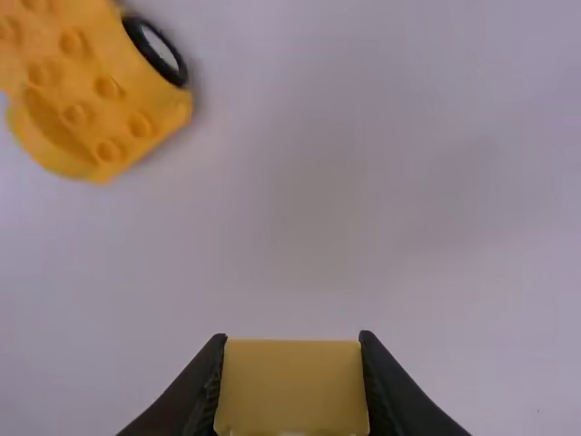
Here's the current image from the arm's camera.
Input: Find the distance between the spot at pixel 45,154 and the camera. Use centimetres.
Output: 12.2 centimetres
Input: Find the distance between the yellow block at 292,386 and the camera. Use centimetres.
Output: 7.6 centimetres
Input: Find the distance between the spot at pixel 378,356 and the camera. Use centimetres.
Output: 7.6 centimetres
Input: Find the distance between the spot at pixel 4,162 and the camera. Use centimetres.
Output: 15.6 centimetres
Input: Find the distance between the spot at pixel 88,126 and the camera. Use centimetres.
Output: 12.5 centimetres
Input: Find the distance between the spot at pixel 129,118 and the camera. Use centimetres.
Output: 12.3 centimetres
